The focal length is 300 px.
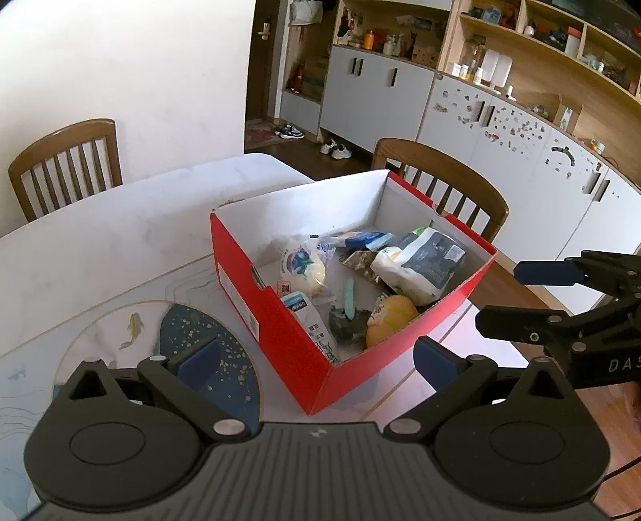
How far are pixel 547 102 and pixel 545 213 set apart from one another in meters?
0.756

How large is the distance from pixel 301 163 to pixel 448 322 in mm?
2227

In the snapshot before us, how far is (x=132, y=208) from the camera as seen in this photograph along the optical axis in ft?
1.484

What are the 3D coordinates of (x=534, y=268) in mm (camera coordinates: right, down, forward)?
(163, 0, 183)

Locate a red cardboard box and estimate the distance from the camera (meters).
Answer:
(277, 328), 0.244 meters

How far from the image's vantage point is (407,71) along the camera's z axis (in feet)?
5.548

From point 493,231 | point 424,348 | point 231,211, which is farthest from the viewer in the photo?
point 493,231

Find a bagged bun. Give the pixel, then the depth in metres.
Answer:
(301, 264), 0.342 metres

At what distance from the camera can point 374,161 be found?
0.892 metres

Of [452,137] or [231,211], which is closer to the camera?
[231,211]

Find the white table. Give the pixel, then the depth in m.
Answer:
(119,240), 0.394 m

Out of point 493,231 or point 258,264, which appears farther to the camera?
point 493,231

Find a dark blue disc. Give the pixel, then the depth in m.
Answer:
(208, 353), 0.120 m

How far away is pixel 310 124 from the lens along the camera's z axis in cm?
264.6

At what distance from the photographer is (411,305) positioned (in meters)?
0.322

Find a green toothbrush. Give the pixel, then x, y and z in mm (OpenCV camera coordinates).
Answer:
(349, 296), at (38, 34, 351)

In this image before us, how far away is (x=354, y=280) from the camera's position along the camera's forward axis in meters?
0.402

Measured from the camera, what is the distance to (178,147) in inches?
43.94

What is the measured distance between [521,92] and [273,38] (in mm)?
2359

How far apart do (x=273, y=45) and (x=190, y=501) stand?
3.351 m

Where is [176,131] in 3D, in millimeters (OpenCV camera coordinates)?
(-593, -574, 1065)

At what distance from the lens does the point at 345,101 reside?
7.239 feet
